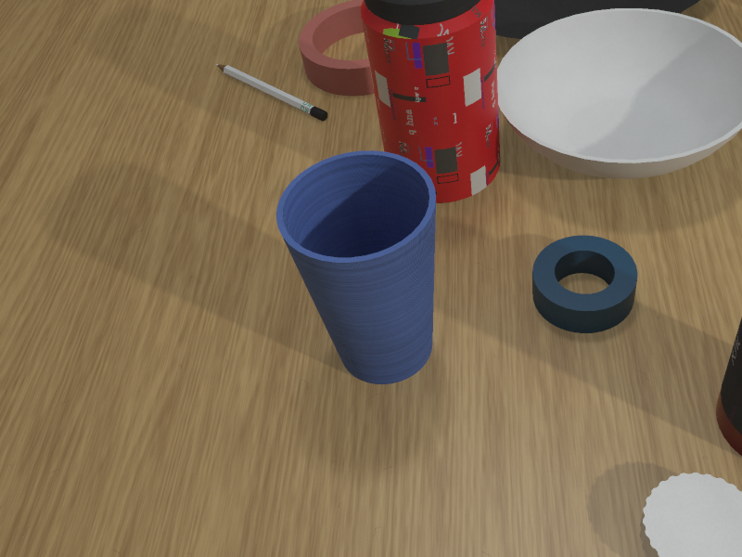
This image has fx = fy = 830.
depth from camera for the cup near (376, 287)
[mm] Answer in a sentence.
Along the camera's viewing axis, the cup near (376, 287) is 375 mm out.
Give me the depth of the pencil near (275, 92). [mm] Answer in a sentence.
The depth at the pencil near (275, 92) is 631 mm.
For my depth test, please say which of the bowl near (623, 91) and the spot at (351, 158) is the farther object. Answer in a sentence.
Between the spot at (351, 158) and the bowl near (623, 91), the one that lies farther from the camera is the bowl near (623, 91).
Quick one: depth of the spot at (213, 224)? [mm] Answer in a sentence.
In camera coordinates, the spot at (213, 224) has a depth of 552 mm.
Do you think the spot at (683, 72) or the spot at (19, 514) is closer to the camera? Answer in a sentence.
Of the spot at (683, 72) and the spot at (19, 514), nearest the camera position is the spot at (19, 514).
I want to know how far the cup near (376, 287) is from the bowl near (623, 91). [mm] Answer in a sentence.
The actual distance between the cup near (376, 287) and the bowl near (623, 91) is close to 296 mm.
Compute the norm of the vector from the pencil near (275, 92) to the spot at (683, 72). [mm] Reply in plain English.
Straight-line distance, the pencil near (275, 92) to the spot at (683, 72): 292 mm.
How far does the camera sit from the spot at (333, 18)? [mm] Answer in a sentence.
The spot at (333, 18) has a depth from the camera of 663 mm.
